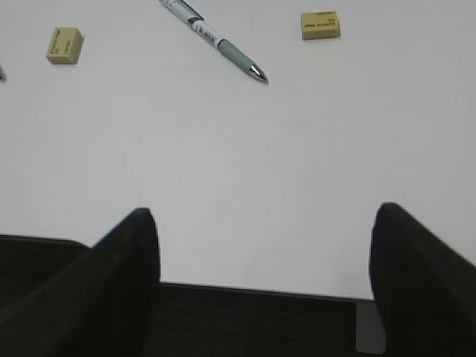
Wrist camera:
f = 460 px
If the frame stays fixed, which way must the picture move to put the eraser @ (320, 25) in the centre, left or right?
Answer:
left
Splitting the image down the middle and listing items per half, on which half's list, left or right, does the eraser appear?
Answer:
right
